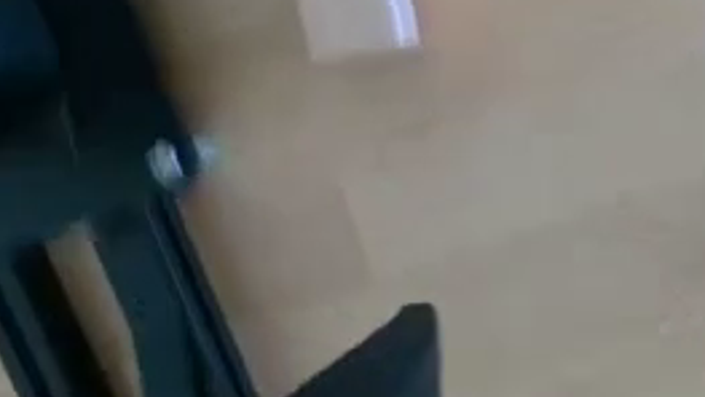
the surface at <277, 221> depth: 318 millimeters.
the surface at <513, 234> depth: 295 millimeters.
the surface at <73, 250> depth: 342 millimeters.
